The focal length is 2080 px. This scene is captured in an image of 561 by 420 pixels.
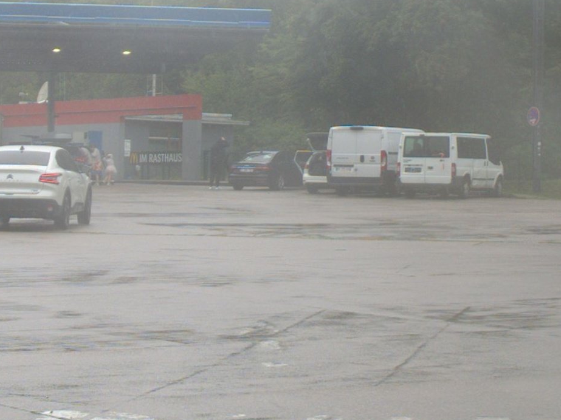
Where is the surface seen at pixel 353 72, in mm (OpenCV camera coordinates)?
(2626, -4923, 74966)

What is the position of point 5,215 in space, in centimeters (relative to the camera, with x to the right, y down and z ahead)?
(-476, 9, 3596)

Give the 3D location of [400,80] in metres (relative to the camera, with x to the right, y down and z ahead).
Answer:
(4.36, -4.68, 75.87)

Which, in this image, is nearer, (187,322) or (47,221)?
(187,322)

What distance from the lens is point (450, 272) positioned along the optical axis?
2488 cm

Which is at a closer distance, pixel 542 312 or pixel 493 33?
pixel 542 312

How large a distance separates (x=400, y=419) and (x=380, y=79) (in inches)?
2575

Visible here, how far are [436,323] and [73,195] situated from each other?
19.1 metres

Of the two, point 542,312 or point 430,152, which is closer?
point 542,312

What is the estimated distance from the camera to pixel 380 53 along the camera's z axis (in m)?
74.8

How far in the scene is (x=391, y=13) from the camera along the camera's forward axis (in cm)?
7402

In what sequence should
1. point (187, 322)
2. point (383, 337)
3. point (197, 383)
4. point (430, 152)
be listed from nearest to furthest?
point (197, 383) → point (383, 337) → point (187, 322) → point (430, 152)

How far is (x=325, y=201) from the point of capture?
67831mm

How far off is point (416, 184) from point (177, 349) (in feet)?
164

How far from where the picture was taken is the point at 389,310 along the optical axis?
1902cm

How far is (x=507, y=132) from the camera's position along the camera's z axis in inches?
2818

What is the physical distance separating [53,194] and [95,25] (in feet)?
141

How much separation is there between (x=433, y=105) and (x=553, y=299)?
54.2m

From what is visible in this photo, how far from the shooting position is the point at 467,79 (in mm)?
70511

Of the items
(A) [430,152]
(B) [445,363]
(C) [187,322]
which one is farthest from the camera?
(A) [430,152]

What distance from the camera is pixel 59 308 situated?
35878mm

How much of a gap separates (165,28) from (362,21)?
850 centimetres

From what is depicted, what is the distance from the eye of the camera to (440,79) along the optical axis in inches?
2825
